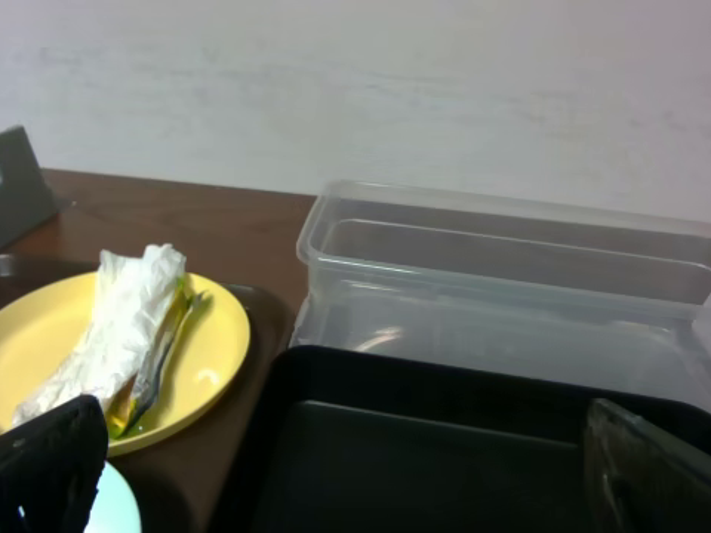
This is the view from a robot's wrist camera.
Should the TCP slide left or right to align with the black tray near [394, 444]?
right
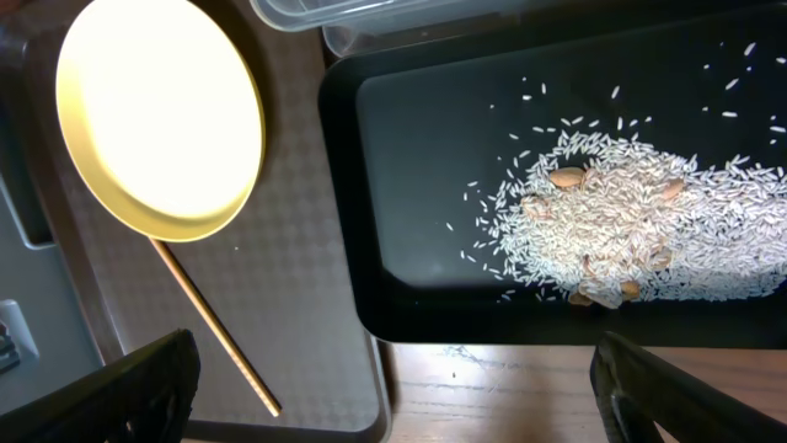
Should the TCP slide left or right to align with the yellow plate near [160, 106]?
left
